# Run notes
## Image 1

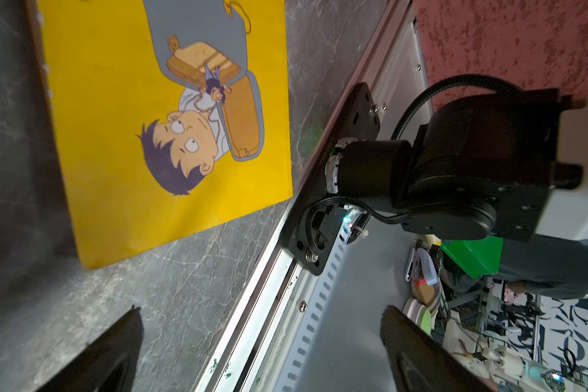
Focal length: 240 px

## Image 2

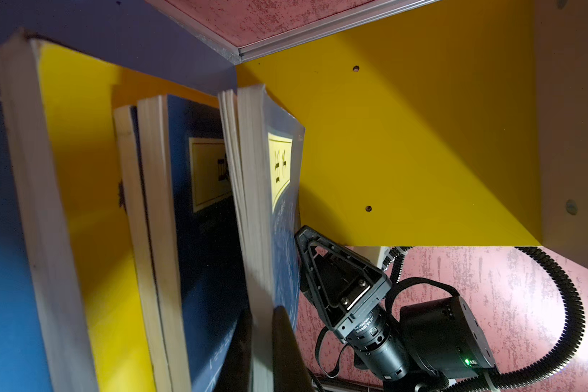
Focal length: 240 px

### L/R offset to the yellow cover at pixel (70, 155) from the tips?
About 6.3 centimetres left.

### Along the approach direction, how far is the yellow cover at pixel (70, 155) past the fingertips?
Approximately 1.5 centimetres.

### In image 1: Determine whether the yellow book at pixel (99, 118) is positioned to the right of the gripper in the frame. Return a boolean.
false

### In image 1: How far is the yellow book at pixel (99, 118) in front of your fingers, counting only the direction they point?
The yellow book at pixel (99, 118): 4.1 centimetres.

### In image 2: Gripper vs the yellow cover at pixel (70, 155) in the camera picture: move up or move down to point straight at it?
Move up in the image.

